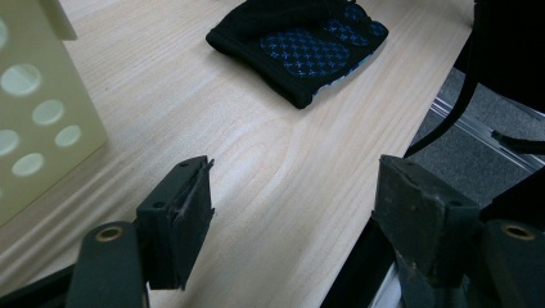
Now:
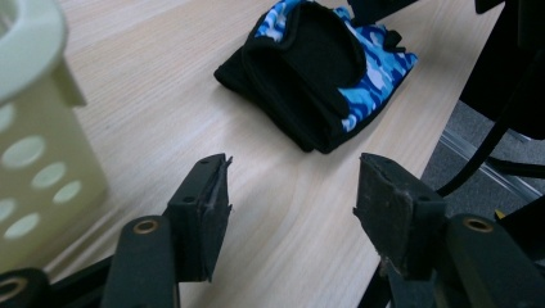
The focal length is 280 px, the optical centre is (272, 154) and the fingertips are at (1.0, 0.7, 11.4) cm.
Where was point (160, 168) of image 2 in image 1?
[157, 125]
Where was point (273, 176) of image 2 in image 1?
[267, 130]
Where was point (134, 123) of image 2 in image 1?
[132, 85]
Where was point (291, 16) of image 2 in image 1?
out of view
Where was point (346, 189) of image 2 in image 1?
[341, 142]
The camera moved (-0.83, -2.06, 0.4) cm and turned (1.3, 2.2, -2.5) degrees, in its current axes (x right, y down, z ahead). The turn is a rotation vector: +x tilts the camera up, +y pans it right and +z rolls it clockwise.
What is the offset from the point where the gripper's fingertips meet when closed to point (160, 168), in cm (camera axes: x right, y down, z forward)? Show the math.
In image 1: (157, 125)
Lens distortion: small
With the camera's turn undone = (157, 125) rotated by (-1.3, -2.2, 2.5) degrees = (146, 126)
Shift in y = 126 - 168 = -42 px
Pixels from centre = 126 - 154 = -28 px
Depth = (focal length · move down - pixels from centre · move ahead) / shift = (280 · (-2.06) - (-28) · 0.4) / (-42) = (-576.8 - (-11.2)) / (-42) = -565.6 / (-42) = 13.5 cm
Right of the camera = (x - centre x) · depth / focal length = (160 - 272) · 13.5 / 280 = -5.4 cm
Down from the camera = (y - centre y) · depth / focal length = (168 - 154) · 13.5 / 280 = 0.7 cm
From the fingertips = (right, down, depth) - fingertips = (-5.4, 0.7, 13.5) - (1.0, 0.7, 11.4) = (-6.4, 0.0, 2.1) cm
Between the fingers? no
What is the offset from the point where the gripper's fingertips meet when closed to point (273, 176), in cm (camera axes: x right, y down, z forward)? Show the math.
In image 1: (267, 130)
Lens distortion: small
With the camera's turn undone = (267, 130) rotated by (-1.3, -2.2, 2.5) degrees = (257, 136)
Shift in y = 136 - 176 = -40 px
Pixels from centre = 136 - 154 = -18 px
Depth = (focal length · move down - pixels from centre · move ahead) / shift = (280 · (-2.06) - (-18) · 0.4) / (-40) = (-576.8 - (-7.2)) / (-40) = -569.6 / (-40) = 14.2 cm
Right of the camera = (x - centre x) · depth / focal length = (273 - 272) · 14.2 / 280 = 0.1 cm
Down from the camera = (y - centre y) · depth / focal length = (176 - 154) · 14.2 / 280 = 1.1 cm
From the fingertips = (right, down, depth) - fingertips = (0.1, 1.1, 14.2) - (1.0, 0.7, 11.4) = (-0.9, 0.4, 2.8) cm
Between the fingers? no
